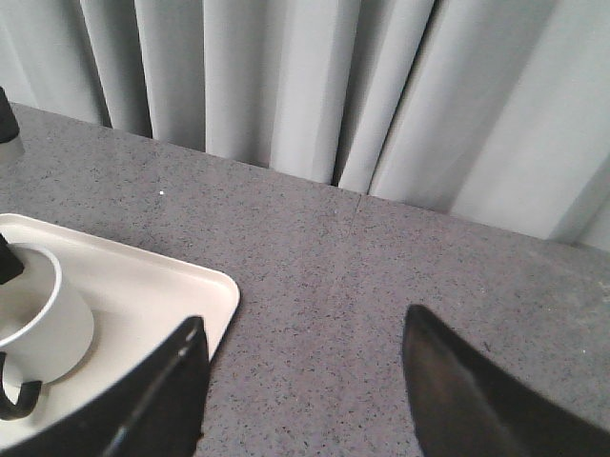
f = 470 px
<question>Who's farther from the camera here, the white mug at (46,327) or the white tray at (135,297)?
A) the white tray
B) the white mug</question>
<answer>A</answer>
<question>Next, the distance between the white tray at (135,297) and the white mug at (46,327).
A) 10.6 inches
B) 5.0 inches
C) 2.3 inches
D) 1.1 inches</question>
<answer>B</answer>
